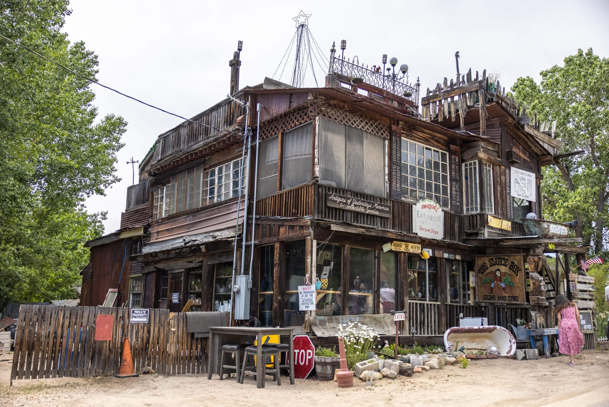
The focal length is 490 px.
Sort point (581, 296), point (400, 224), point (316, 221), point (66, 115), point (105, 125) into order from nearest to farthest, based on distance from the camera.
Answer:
point (316, 221) → point (400, 224) → point (581, 296) → point (66, 115) → point (105, 125)

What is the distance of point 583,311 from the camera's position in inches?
670

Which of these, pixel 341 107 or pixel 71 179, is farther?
pixel 71 179

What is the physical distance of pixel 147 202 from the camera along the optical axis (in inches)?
798

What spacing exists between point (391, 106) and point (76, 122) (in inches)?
621

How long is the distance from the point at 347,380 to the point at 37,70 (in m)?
15.9

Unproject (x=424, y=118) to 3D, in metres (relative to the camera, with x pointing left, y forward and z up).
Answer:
(-4.32, 17.70, 3.05)

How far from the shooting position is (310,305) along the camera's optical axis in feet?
36.3

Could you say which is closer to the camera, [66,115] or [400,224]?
[400,224]

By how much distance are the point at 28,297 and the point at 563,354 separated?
35067 mm

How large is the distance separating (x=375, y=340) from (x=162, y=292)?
968 cm

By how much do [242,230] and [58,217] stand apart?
2015cm

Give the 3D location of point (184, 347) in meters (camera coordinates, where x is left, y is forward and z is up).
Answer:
(2.59, 10.64, -3.09)

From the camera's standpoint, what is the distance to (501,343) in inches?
518

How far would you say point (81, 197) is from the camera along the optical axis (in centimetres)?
2497

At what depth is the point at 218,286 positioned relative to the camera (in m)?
15.2

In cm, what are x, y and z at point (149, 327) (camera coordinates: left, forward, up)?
(321, 1023, -256)

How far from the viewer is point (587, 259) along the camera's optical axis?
1002 inches

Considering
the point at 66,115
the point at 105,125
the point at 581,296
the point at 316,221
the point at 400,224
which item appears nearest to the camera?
the point at 316,221

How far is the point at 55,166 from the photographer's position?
21625mm

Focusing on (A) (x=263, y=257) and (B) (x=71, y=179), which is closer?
(A) (x=263, y=257)

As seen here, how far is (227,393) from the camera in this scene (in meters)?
8.27

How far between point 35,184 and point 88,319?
1571cm
